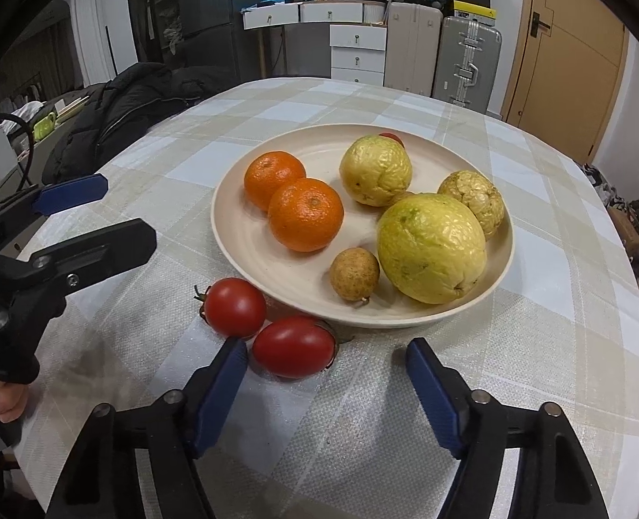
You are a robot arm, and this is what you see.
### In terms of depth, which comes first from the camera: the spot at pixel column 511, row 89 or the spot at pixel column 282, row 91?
the spot at pixel column 282, row 91

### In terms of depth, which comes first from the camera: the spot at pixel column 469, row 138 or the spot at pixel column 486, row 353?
the spot at pixel column 486, row 353

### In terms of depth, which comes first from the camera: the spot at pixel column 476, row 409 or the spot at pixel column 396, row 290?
the spot at pixel column 476, row 409

